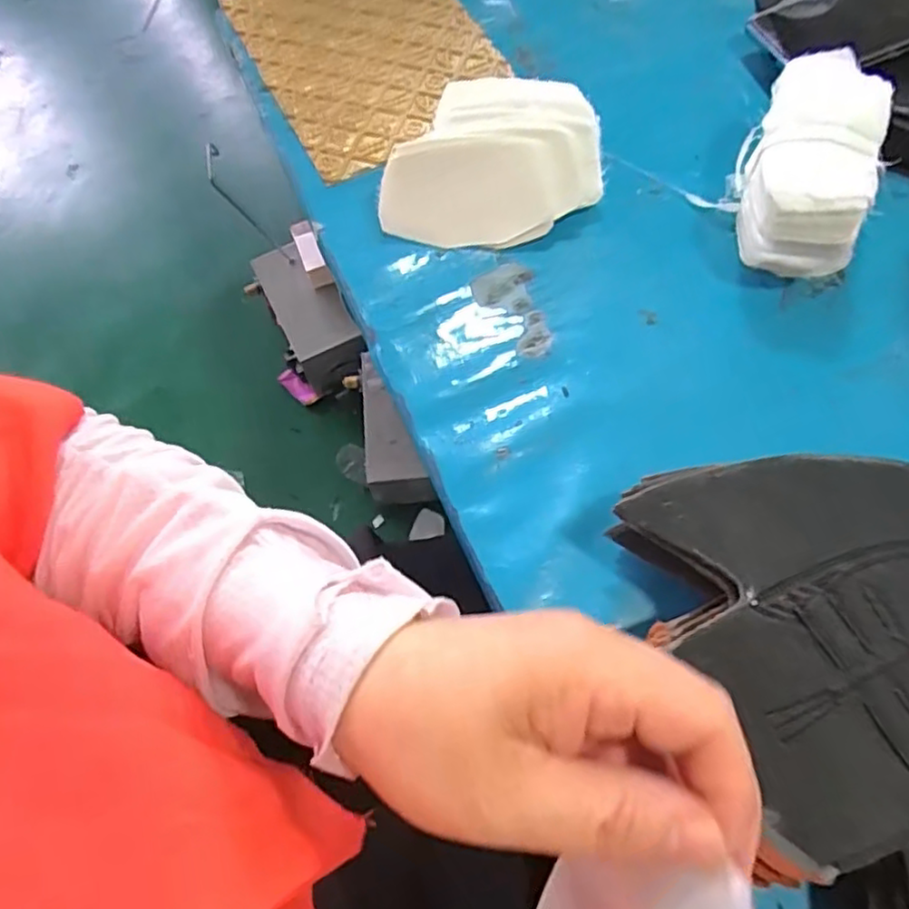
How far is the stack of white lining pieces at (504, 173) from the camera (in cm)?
40.1
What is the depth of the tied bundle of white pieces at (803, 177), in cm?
36.8
